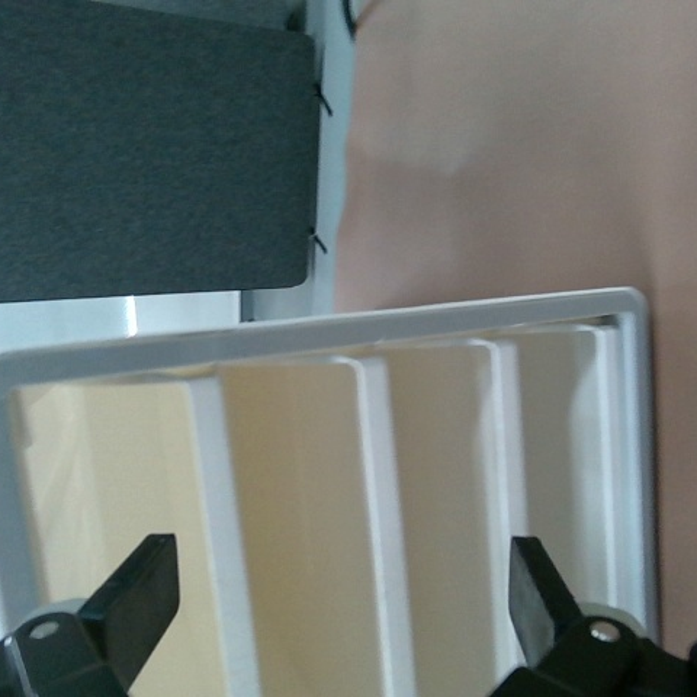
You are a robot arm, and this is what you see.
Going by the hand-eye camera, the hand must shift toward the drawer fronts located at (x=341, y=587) down.
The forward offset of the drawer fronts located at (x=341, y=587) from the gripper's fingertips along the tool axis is 6.7cm.
